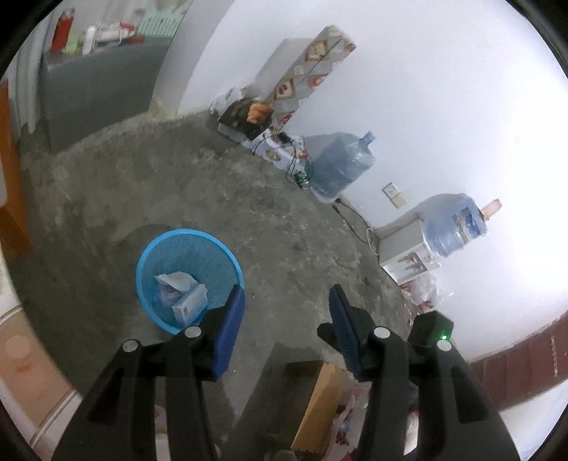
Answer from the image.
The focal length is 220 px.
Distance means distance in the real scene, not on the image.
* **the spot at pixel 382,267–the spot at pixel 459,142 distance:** 38.1 in
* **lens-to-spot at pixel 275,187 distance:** 42.9 in
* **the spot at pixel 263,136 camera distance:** 41.8 in
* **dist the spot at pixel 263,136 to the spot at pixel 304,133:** 13.0 in
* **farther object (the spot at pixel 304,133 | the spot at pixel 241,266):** the spot at pixel 304,133
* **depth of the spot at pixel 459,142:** 34.4 in
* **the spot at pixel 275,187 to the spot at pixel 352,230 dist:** 22.4 in
